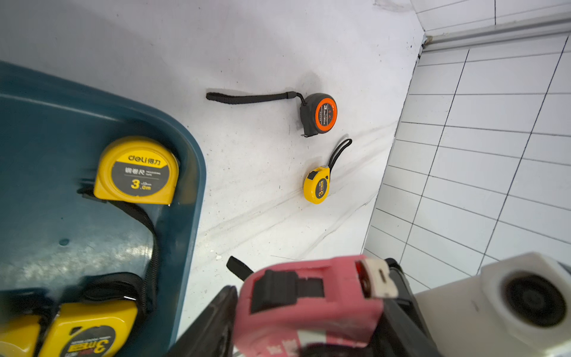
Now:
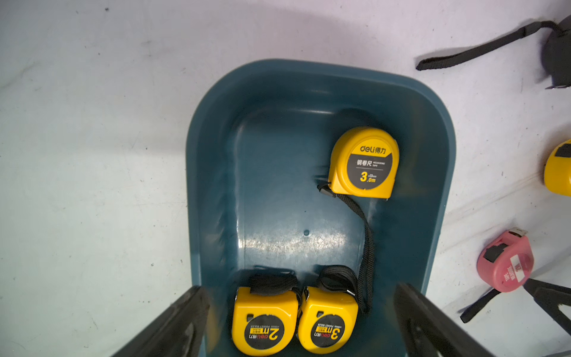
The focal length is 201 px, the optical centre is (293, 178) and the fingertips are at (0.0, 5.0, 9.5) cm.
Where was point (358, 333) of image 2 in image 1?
[139, 336]
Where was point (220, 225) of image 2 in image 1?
out of view
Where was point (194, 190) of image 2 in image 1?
out of view
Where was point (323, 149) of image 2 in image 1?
[93, 152]
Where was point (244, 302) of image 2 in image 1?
out of view
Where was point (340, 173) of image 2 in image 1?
[104, 179]
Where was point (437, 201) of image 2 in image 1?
[192, 213]
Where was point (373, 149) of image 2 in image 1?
[145, 159]
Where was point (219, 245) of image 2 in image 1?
out of view
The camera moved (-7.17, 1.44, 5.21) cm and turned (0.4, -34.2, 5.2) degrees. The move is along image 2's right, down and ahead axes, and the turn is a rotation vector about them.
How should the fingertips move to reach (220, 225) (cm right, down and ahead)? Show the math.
In image 1: out of view, so can't triangulate
Depth by eye ≈ 15.4 cm
Right of the camera ≈ -5.6 cm
Down from the camera ≈ 3.3 cm
From the fingertips = (right, down, depth) − fingertips = (-5.6, 3.3, 15.4) − (0.0, 5.0, 9.5) = (-5.6, -1.7, 5.9) cm
Between the fingers? no
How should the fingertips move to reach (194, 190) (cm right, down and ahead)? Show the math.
In image 1: out of view, so can't triangulate
Depth by eye ≈ 10.9 cm
Right of the camera = (x − centre x) × depth / focal length = (194 − 293) × 10.9 / 201 = -5.4 cm
Down from the camera = (y − centre y) × depth / focal length = (190 − 178) × 10.9 / 201 = 0.7 cm
From the fingertips = (right, down, depth) − fingertips = (-5.4, 0.7, 10.9) − (0.0, 5.0, 9.5) = (-5.4, -4.3, 1.4) cm
Between the fingers? no
